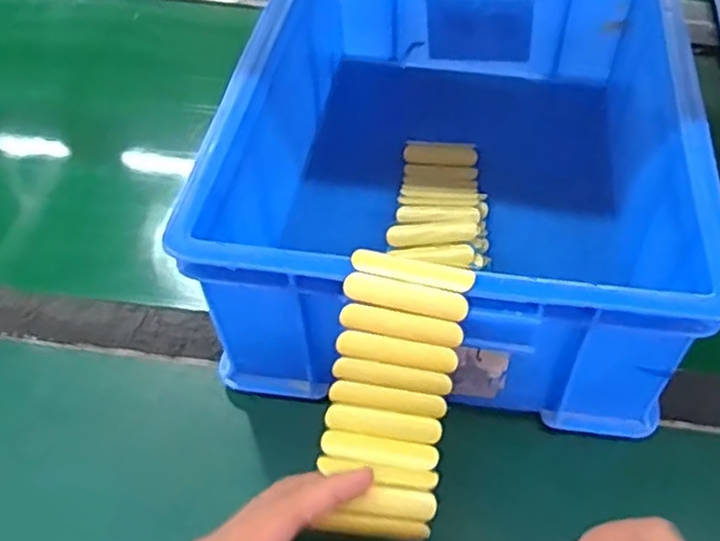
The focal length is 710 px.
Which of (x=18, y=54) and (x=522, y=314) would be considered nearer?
(x=522, y=314)

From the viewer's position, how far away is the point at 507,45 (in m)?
0.683

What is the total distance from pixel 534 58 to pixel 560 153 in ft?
0.343

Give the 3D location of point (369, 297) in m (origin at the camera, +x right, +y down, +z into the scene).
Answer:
(0.005, 0.013, 0.363)

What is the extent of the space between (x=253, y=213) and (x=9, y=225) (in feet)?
6.781

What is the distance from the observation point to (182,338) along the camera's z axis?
0.525 m

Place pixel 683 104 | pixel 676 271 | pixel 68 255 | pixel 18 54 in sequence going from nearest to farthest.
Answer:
pixel 676 271
pixel 683 104
pixel 18 54
pixel 68 255

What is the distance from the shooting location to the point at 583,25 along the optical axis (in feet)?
2.129

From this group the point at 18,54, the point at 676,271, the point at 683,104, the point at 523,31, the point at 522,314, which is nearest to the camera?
the point at 522,314

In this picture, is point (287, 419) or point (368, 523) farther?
point (287, 419)

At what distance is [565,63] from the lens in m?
0.684

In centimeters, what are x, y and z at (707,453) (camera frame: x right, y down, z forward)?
(23.1, 12.2, 45.6)

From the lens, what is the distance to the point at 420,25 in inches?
26.85

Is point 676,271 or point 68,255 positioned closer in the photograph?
point 676,271

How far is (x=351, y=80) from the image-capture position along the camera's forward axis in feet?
2.327

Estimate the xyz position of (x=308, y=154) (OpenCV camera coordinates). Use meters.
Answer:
(-0.045, -0.103, 0.634)

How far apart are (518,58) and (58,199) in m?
1.914

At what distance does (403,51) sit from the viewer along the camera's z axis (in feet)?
2.333

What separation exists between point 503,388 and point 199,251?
207 mm

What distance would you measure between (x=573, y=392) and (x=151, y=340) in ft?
0.975

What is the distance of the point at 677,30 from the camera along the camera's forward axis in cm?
50.3

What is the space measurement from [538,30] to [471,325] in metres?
0.410

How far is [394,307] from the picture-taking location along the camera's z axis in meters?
0.362
